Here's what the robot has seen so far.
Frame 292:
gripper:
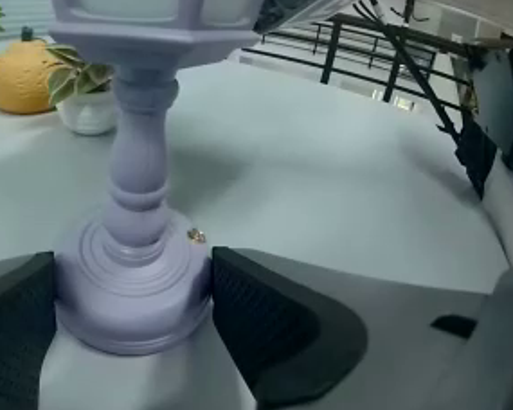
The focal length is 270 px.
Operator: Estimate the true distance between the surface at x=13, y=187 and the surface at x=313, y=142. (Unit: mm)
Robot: 275 mm
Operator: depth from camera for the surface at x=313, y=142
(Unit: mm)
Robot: 294 mm
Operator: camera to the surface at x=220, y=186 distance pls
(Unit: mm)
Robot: 197 mm
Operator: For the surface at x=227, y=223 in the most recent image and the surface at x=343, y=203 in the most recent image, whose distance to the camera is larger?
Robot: the surface at x=343, y=203 in the most recent image
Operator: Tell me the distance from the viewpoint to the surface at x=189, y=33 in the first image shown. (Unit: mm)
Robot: 46 mm
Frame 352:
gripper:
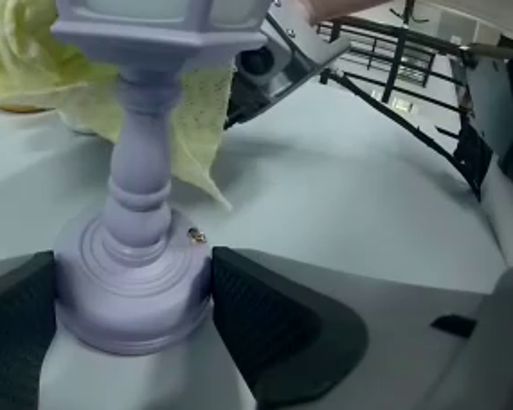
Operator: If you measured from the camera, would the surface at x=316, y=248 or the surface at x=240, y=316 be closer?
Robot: the surface at x=240, y=316
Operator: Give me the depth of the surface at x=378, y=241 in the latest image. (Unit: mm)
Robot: 197 mm
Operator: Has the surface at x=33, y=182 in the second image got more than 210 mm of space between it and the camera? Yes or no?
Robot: no
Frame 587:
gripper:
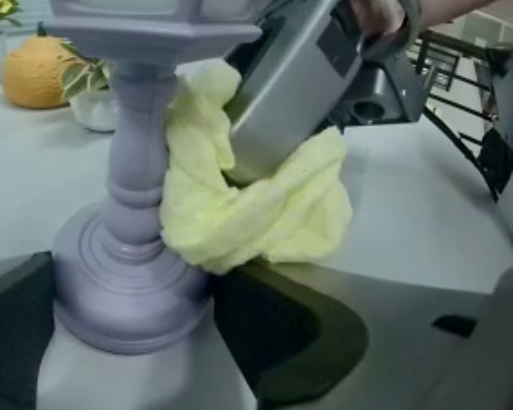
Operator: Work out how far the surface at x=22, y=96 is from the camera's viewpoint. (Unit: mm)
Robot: 179 mm
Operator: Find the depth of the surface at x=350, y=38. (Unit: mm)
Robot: 116 mm
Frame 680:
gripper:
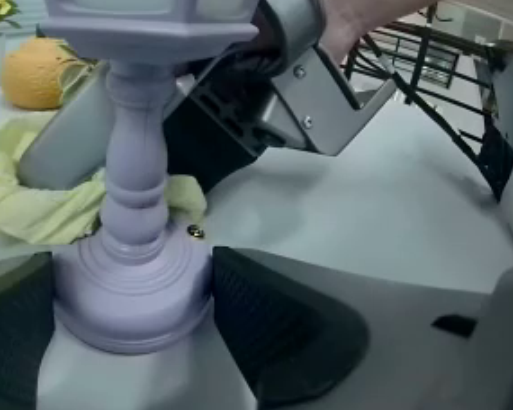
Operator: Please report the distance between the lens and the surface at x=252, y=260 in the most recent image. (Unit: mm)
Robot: 93 mm
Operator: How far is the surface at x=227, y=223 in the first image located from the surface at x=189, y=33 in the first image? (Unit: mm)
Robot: 133 mm
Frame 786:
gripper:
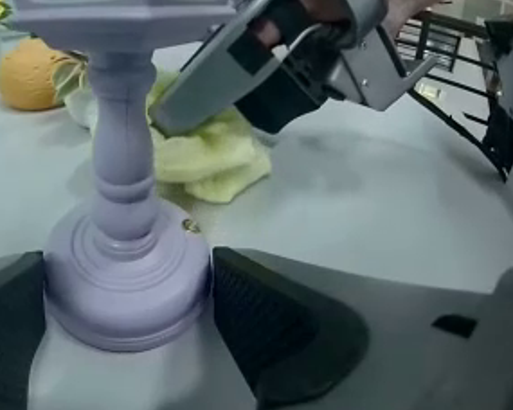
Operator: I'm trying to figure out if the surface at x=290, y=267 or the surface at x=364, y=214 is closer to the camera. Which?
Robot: the surface at x=290, y=267
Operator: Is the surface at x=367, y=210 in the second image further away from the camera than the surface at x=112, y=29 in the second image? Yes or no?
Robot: yes
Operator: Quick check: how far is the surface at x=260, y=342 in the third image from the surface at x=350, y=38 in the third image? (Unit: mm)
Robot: 124 mm
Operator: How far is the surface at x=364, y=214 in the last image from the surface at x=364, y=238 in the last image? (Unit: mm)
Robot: 22 mm
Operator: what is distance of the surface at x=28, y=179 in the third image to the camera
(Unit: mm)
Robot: 135 mm
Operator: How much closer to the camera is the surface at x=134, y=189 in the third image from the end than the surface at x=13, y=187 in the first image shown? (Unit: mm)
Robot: 51 mm
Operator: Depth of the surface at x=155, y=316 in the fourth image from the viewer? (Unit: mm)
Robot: 93 mm
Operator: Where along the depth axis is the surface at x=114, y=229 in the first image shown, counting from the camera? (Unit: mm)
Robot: 92 mm
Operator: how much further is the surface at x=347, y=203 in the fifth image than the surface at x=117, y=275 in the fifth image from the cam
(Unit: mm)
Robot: 106 mm
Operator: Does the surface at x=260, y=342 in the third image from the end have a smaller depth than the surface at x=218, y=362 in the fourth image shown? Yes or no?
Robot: yes
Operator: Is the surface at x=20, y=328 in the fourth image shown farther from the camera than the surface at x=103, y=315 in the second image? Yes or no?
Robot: no
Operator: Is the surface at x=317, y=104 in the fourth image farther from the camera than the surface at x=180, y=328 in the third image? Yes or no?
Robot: yes
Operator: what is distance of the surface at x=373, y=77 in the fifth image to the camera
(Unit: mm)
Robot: 158 mm
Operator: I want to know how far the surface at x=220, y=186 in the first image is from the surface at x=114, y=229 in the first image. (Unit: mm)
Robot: 111 mm
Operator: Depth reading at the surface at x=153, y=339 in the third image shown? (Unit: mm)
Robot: 95 mm
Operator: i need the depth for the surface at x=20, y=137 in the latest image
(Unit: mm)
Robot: 162 mm
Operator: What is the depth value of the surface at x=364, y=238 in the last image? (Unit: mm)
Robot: 174 mm
